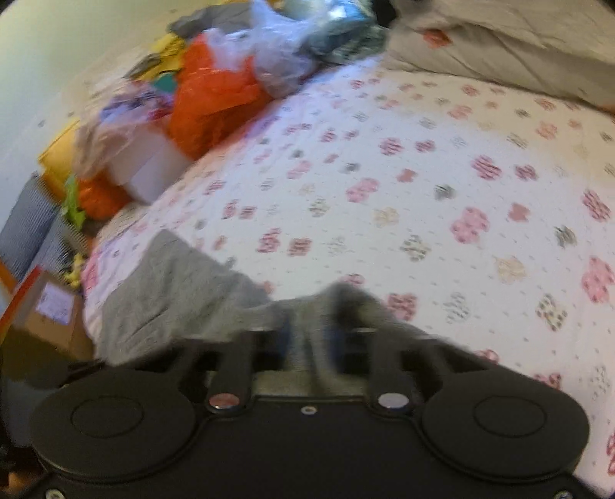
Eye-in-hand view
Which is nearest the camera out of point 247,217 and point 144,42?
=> Point 247,217 is nearer.
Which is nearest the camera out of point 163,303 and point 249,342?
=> Point 249,342 is nearer.
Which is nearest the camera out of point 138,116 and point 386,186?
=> Point 386,186 is nearer.
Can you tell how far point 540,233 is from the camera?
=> It's roughly 6.2 inches from the lens.
